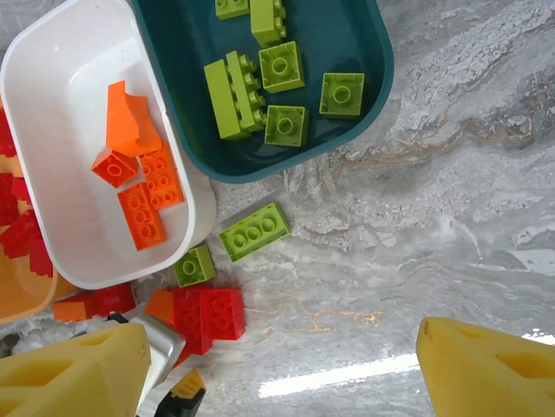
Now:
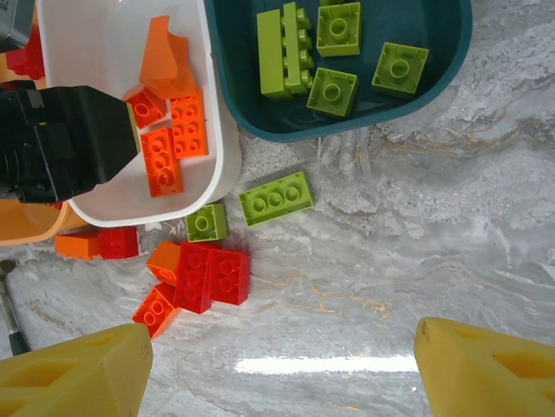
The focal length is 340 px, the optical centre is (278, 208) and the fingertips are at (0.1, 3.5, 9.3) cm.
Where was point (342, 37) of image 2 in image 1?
[286, 74]
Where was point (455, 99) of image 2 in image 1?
[400, 112]
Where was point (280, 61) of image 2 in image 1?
[232, 105]
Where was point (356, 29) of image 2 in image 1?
[296, 65]
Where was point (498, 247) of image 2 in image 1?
[466, 241]
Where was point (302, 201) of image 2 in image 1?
[278, 231]
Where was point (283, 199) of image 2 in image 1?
[260, 231]
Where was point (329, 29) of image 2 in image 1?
[272, 69]
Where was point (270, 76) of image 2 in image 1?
[226, 120]
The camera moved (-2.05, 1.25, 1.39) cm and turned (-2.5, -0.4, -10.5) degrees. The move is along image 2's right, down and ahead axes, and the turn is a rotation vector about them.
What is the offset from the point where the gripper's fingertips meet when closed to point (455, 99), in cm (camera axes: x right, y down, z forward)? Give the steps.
In image 1: (400, 112)
Lens distortion: small
With the camera's turn undone = (400, 112) rotated by (2.5, 0.4, 10.5) degrees = (421, 120)
Shift in x = 421 - 455 = -34 px
Pixels from centre = 421 - 278 = 143 px
Depth = (focal length * move right - pixels from centre * move ahead) / shift = (340 * (-2.05) - 143 * 1.39) / (-34) = (-697 - 198.77) / (-34) = -895.77 / (-34) = 26.3 cm
Right of the camera ~ 13.8 cm
Down from the camera ~ -8.6 cm
Offset = (right, down, depth) - fingertips = (13.8, -8.6, 26.3) - (0.1, 3.5, 9.3) = (13.7, -12.1, 17.0) cm
Between the fingers? no
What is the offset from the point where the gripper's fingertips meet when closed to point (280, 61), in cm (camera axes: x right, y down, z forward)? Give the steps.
In image 1: (232, 105)
Lens distortion: small
With the camera's turn undone = (232, 105) rotated by (2.5, 0.4, 10.5) degrees = (255, 82)
Shift in x = 255 - 280 = -25 px
Pixels from centre = 255 - 278 = -23 px
Depth = (focal length * move right - pixels from centre * move ahead) / shift = (340 * (-2.05) - (-23) * 1.39) / (-25) = (-697 - (-31.97)) / (-25) = -665.03 / (-25) = 26.6 cm
Right of the camera = (x - centre x) * depth / focal length = (280 - 278) * 26.6 / 340 = 0.2 cm
Down from the camera = (y - centre y) * depth / focal length = (61 - 208) * 26.6 / 340 = -11.5 cm
Offset = (right, down, depth) - fingertips = (0.2, -11.5, 26.6) - (0.1, 3.5, 9.3) = (0.1, -15.0, 17.3) cm
Between the fingers? no
